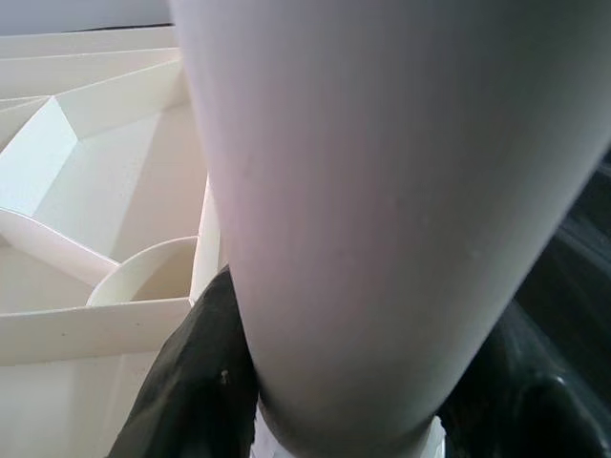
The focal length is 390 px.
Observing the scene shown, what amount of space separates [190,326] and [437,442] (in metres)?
0.048

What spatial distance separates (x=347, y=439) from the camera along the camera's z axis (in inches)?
2.48

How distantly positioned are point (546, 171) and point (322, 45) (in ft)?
0.103

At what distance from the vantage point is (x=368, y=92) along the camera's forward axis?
0.043 m

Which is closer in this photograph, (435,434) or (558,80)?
(558,80)

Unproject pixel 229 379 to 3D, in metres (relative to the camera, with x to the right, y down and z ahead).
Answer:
(-0.011, 0.023, 0.058)

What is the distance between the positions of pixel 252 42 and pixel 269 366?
46 millimetres

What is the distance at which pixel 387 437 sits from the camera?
0.063 metres

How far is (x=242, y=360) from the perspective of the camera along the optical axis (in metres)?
0.061

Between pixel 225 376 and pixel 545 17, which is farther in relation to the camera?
pixel 225 376

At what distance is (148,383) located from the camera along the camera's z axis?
6.0 centimetres

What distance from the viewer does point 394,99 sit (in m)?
0.043

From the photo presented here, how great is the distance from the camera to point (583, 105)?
0.043m

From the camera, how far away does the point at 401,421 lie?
6.0 cm

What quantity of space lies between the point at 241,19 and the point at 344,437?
62mm

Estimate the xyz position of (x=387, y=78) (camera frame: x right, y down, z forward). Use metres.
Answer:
(0.009, -0.016, 0.042)

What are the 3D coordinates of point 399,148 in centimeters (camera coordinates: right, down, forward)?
(1.1, -0.9, 4.5)

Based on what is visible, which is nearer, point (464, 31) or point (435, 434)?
point (464, 31)

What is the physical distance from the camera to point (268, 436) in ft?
0.229
